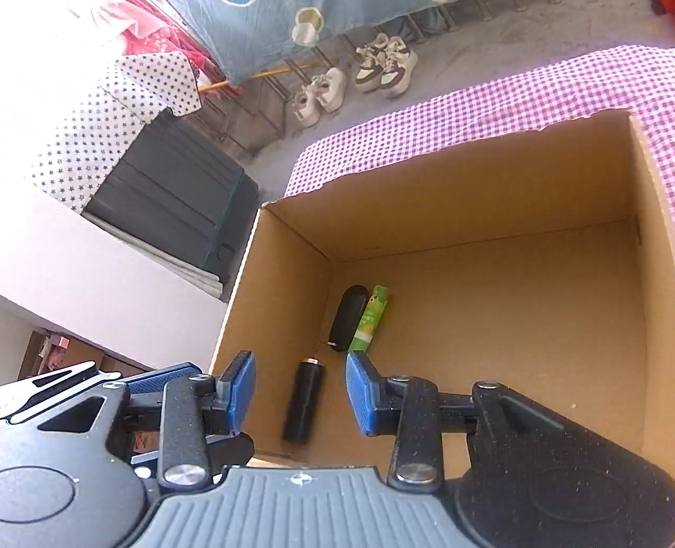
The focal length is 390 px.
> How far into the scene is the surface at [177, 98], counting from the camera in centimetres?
110.1 centimetres
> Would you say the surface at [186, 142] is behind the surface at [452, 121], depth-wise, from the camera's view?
yes
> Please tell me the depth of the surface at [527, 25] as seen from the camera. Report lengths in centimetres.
102.5 centimetres
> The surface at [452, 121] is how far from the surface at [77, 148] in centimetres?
95.6 centimetres
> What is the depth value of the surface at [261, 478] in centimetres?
5.5 centimetres
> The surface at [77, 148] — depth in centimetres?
85.8 centimetres
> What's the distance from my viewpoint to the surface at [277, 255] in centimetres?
33.6 centimetres
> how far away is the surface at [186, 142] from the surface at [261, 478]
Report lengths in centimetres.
127.3 centimetres
